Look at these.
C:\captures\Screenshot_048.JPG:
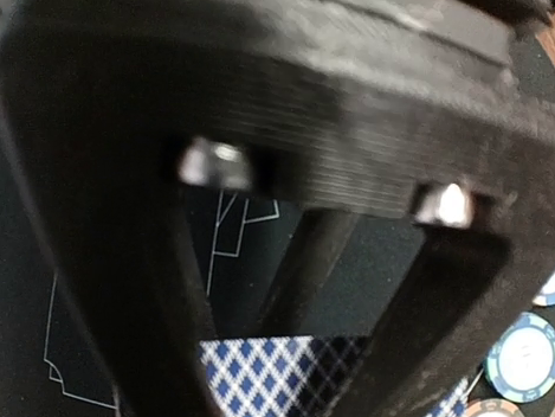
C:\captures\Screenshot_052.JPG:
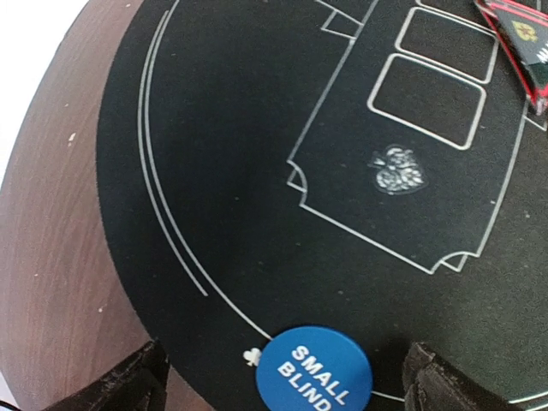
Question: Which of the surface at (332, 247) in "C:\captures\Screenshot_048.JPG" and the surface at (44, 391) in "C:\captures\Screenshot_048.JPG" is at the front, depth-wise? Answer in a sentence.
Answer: Comparing how far the surface at (332, 247) in "C:\captures\Screenshot_048.JPG" and the surface at (44, 391) in "C:\captures\Screenshot_048.JPG" are from the camera, the nearer is the surface at (332, 247) in "C:\captures\Screenshot_048.JPG".

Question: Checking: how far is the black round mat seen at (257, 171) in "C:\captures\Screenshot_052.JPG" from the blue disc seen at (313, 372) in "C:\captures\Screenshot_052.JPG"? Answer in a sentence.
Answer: As the crow flies, the black round mat seen at (257, 171) in "C:\captures\Screenshot_052.JPG" to the blue disc seen at (313, 372) in "C:\captures\Screenshot_052.JPG" is 8.9 centimetres.

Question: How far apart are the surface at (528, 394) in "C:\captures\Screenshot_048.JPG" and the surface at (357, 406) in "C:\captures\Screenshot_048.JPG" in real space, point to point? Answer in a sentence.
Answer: The distance of the surface at (528, 394) in "C:\captures\Screenshot_048.JPG" from the surface at (357, 406) in "C:\captures\Screenshot_048.JPG" is about 14.5 centimetres.

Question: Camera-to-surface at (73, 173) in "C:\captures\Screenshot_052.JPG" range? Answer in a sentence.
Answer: Relative to the camera, the surface at (73, 173) in "C:\captures\Screenshot_052.JPG" sits at a depth of 18.2 centimetres.

